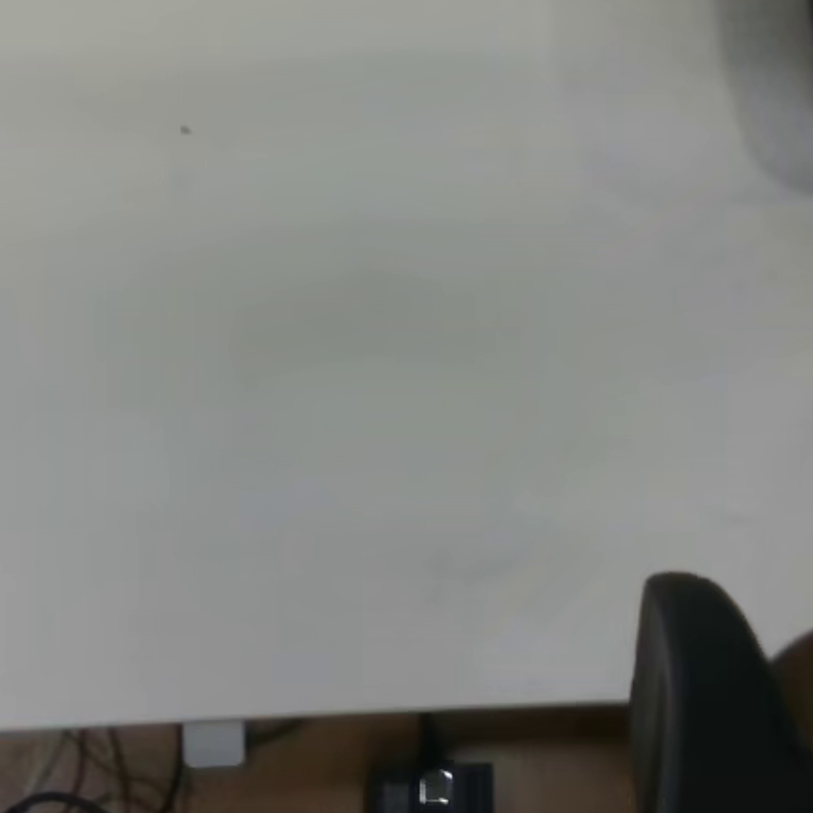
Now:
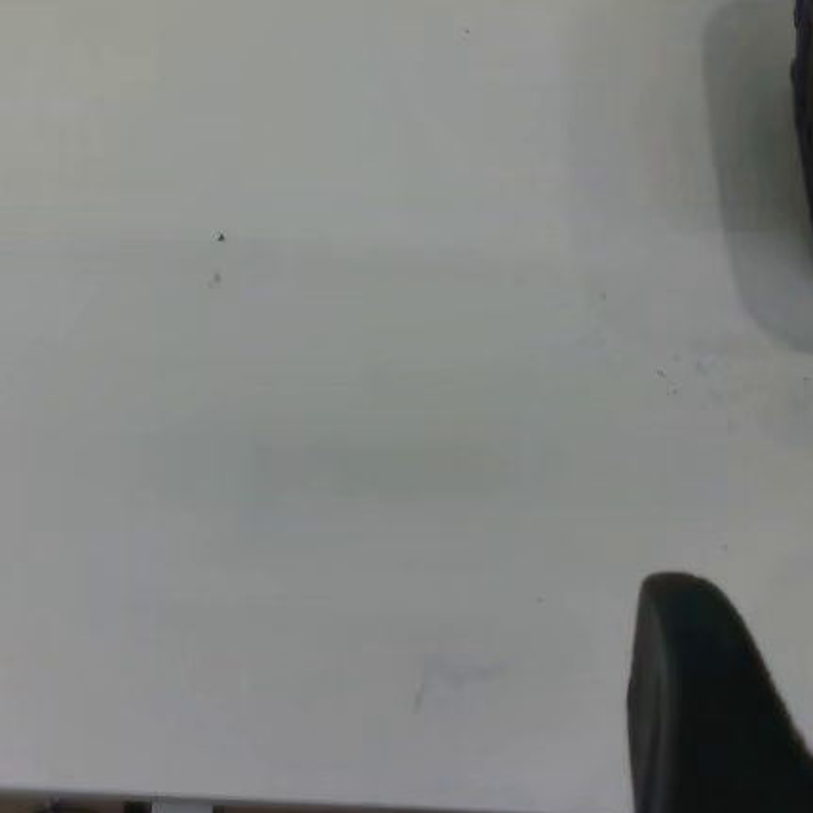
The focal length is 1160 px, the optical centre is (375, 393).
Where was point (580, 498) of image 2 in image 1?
[582, 371]
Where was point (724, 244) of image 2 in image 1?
[725, 79]
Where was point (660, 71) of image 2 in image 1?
out of view
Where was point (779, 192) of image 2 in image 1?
[783, 16]
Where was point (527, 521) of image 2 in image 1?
[529, 400]
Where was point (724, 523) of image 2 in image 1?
[732, 386]
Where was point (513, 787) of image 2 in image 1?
[529, 669]
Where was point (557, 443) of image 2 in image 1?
[556, 314]
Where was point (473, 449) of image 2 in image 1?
[470, 327]
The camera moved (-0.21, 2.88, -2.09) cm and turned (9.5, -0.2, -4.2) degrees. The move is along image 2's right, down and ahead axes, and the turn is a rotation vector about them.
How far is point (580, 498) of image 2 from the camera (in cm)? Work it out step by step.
Match in image 1: (582, 371)
Lens distortion: small
With the camera's turn undone = (582, 371) rotated by (-9.5, 0.2, 4.2) degrees = (583, 580)
Parallax in y = 580 − 498 = 82 px
Pixels from centre = 580 − 393 = 187 px
Depth = (focal length × move down − pixels from centre × move ahead) ÷ parallax = (1160 × 2.88 − 187 × (-2.09)) ÷ 82 = (3340.8 − (-390.83)) ÷ 82 = 3731.63 ÷ 82 = 45.5 cm
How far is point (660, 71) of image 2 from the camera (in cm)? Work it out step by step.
Match in image 1: out of view, so can't triangulate
Estimated depth ≈ 55.9 cm
